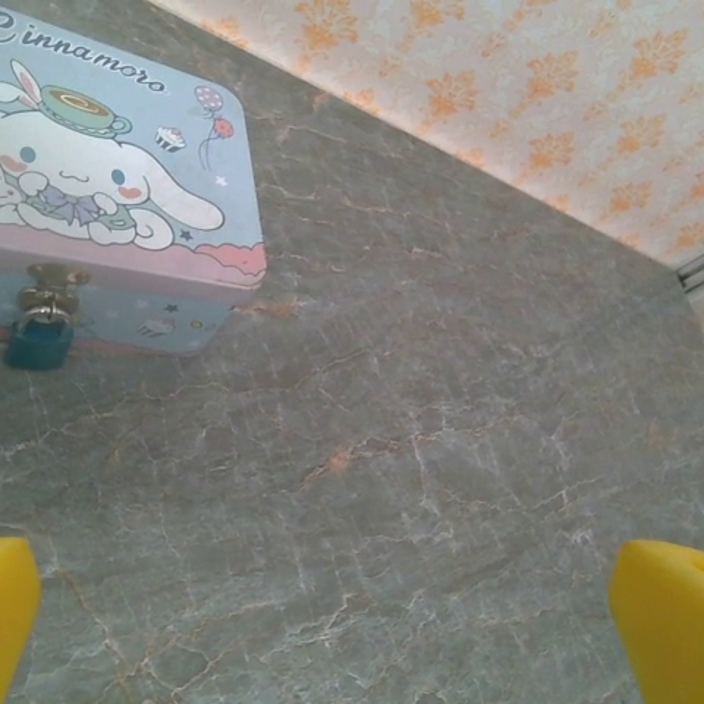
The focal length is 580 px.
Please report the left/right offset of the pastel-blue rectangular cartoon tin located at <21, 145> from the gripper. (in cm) For the pastel-blue rectangular cartoon tin located at <21, 145>: 11.9 cm to the left.
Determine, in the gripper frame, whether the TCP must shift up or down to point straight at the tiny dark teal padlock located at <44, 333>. To aim directly at the tiny dark teal padlock located at <44, 333>, the end effector must shift, in its own frame, down.
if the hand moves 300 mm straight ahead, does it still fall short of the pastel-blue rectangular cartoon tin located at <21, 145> no
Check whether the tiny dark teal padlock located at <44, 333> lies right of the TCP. no
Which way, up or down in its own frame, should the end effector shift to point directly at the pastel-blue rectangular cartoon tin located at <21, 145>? In the end effector's frame, the vertical direction toward the pastel-blue rectangular cartoon tin located at <21, 145> is up.
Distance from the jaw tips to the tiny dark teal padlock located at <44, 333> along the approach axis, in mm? 153 mm more.
